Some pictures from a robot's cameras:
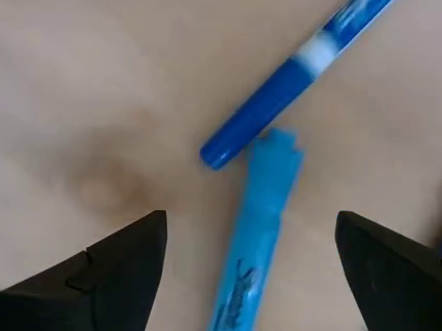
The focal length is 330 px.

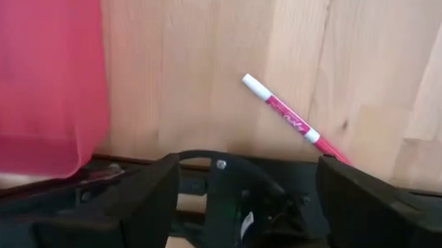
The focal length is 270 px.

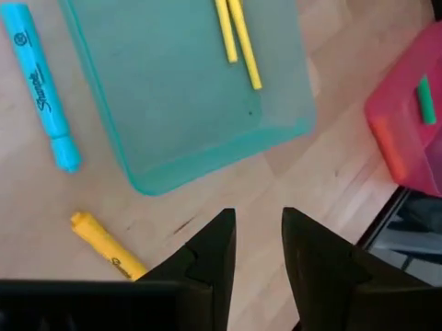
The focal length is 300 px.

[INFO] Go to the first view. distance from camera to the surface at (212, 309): 13.8 centimetres
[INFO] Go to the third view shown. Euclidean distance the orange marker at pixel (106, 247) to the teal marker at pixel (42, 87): 13.9 centimetres
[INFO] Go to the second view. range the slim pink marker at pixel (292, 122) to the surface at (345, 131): 4.9 centimetres
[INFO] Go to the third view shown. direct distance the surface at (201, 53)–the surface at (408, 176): 38.3 centimetres
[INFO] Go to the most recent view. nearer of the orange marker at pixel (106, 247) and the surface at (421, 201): the orange marker at pixel (106, 247)
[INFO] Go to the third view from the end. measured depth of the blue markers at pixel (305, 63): 11.7 centimetres
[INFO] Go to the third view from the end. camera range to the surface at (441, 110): 12.7 centimetres
